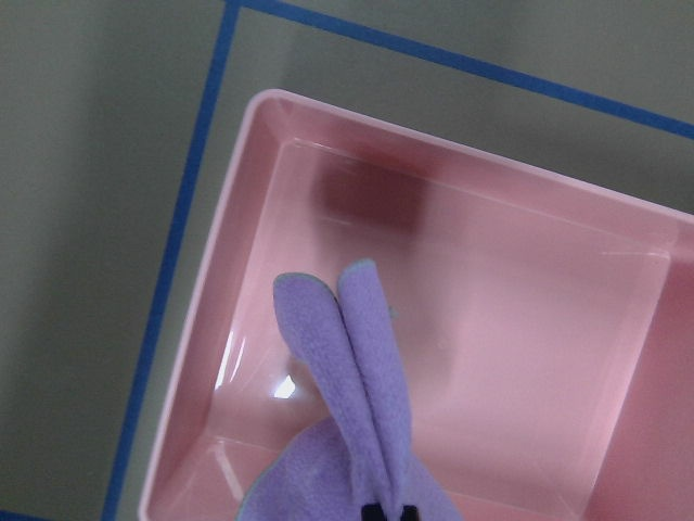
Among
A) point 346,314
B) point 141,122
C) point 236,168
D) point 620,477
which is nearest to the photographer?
point 346,314

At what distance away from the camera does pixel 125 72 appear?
342 mm

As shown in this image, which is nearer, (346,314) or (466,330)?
(346,314)

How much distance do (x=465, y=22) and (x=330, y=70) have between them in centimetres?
10.1

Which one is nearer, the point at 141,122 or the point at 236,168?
the point at 236,168

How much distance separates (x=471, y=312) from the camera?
0.37 metres

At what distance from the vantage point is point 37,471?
368mm

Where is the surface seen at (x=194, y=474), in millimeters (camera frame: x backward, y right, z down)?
(-339, -104, 146)

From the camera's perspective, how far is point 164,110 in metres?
0.35

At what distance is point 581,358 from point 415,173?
0.619 ft

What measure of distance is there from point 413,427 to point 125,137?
295 millimetres

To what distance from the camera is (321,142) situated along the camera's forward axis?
0.34 meters

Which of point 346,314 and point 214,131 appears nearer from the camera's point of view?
point 346,314

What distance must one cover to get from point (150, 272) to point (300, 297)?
19.2cm

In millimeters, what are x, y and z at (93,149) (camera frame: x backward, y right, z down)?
(-346, -176, -76)

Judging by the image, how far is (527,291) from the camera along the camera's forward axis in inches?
14.61

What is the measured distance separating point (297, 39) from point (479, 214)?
177 mm

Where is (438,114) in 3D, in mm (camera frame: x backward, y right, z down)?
(-357, 64, -103)

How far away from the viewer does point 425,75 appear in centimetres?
35.4

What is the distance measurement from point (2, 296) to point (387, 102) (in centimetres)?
30.5

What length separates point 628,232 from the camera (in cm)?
36.4

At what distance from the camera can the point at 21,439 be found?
36.5 centimetres

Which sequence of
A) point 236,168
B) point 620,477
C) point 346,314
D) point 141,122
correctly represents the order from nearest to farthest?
point 346,314 → point 236,168 → point 141,122 → point 620,477
